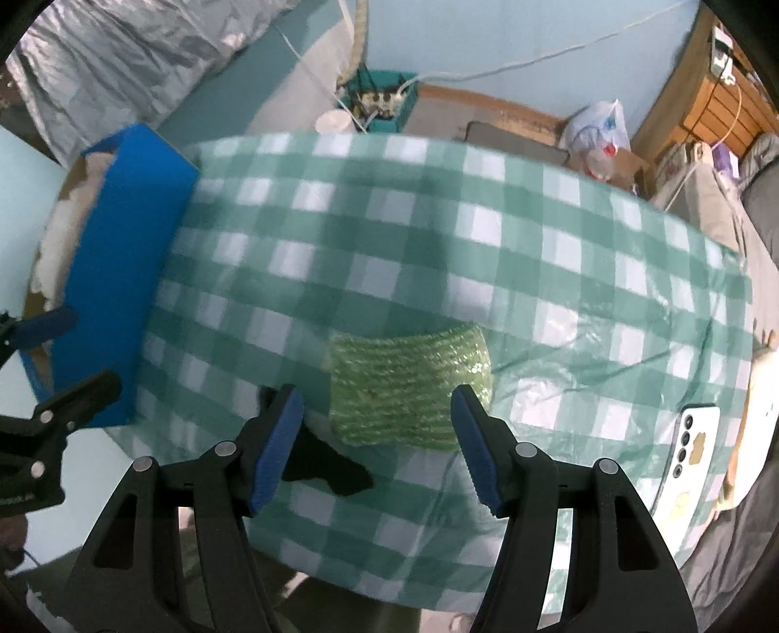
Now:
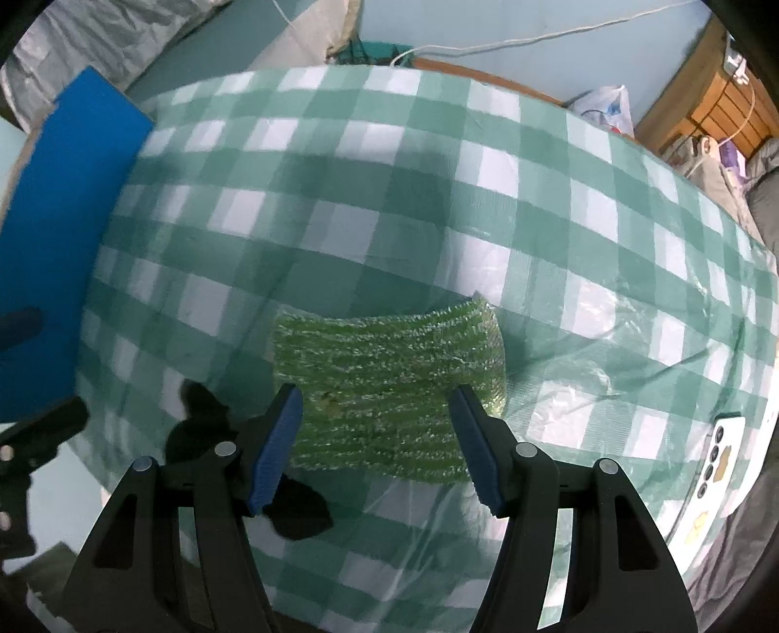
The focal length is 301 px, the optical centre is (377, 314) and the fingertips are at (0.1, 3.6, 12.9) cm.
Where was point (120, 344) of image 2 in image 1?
[190, 362]
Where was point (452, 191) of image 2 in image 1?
[452, 244]
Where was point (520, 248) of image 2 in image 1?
[501, 284]
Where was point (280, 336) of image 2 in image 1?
[335, 352]
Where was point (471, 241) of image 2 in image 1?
[465, 282]
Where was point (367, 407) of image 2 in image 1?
[397, 398]
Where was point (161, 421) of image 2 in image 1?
[230, 422]
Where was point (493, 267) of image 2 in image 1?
[481, 299]
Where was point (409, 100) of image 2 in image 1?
[418, 168]
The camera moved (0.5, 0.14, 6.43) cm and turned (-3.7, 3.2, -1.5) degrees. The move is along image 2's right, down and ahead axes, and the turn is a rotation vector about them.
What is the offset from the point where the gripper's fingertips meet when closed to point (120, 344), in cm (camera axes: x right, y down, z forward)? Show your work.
In image 1: (190, 362)
Lens distortion: too large to triangulate
Depth by eye: about 15.9 cm
Right of the camera: about -18.7 cm
Down from the camera: about 2.2 cm
From the fingertips = (right, down, depth) - fingertips = (-18.7, 2.2, 15.9) - (0.1, 3.6, 12.9) = (-18.8, -1.4, 3.0) cm
Would the fingertips close on that exact spot? no
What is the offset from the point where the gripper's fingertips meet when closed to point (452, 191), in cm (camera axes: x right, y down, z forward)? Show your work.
In image 1: (452, 244)
Lens distortion: too large to triangulate
Depth by eye: about 14.2 cm
Right of the camera: about 3.9 cm
Down from the camera: about -6.3 cm
From the fingertips = (right, down, depth) - fingertips = (3.9, -6.3, 14.2) - (0.1, 3.6, 12.9) = (3.8, -9.9, 1.3) cm
Would the fingertips close on that exact spot? no
